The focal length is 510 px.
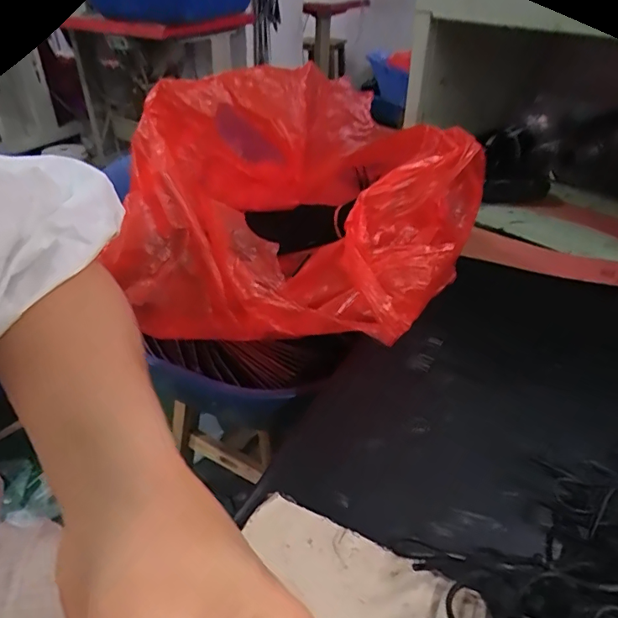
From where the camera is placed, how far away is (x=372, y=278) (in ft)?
0.97

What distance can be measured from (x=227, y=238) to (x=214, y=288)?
4.4 cm

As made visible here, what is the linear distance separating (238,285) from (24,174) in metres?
0.15

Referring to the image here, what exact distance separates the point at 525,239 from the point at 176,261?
0.39 meters

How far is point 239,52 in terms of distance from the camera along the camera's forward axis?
2115 millimetres

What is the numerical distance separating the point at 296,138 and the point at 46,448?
383 mm

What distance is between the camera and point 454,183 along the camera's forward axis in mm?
389

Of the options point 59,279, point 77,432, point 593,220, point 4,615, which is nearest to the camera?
point 77,432

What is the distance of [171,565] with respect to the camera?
0.14 m

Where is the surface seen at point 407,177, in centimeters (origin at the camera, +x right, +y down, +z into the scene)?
(6.3, -8.4, 32.6)

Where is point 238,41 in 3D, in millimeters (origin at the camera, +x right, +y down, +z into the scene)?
(-287, -1083, 2064)

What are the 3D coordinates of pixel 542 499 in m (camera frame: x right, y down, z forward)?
(0.135, 0.110, 0.295)

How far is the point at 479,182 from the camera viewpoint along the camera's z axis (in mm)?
354

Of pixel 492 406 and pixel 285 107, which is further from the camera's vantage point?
pixel 285 107

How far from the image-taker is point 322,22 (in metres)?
2.54

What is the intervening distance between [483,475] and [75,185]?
0.30 meters

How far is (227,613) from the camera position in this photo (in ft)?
0.47

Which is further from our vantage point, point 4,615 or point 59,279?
point 4,615

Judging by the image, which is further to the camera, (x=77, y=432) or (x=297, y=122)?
(x=297, y=122)

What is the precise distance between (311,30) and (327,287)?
2567 mm

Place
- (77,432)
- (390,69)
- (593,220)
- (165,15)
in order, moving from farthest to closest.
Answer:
(390,69), (165,15), (593,220), (77,432)

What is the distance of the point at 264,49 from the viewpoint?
2.16 metres

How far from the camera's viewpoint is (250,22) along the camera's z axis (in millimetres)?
2082
